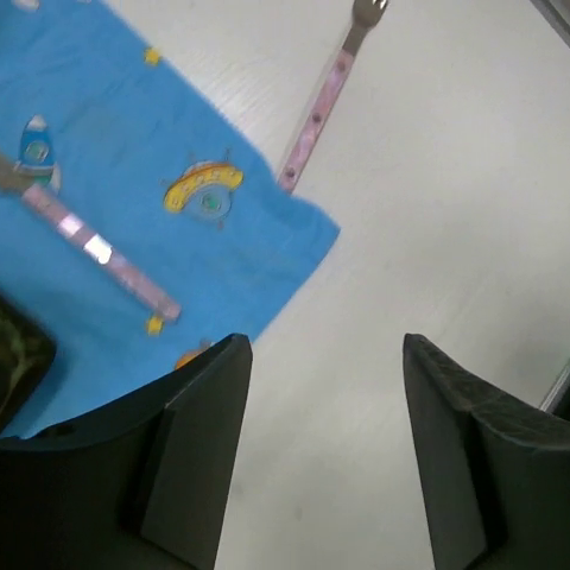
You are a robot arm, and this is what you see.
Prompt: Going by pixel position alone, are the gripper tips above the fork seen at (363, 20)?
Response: no

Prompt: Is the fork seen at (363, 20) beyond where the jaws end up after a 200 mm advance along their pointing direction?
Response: yes

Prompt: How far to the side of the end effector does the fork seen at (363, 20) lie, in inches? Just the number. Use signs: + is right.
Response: +0.9

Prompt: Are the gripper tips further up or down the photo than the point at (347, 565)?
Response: up

